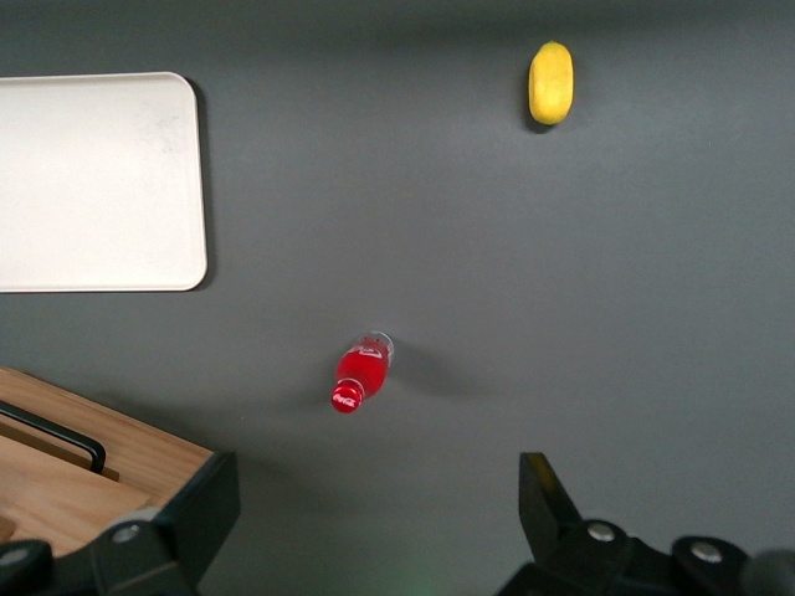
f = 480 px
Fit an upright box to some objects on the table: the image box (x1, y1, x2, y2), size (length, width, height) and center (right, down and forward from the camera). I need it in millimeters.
red Coca-Cola bottle: [332, 332, 394, 413], [52, 41, 179], [-33, 71, 532] mm

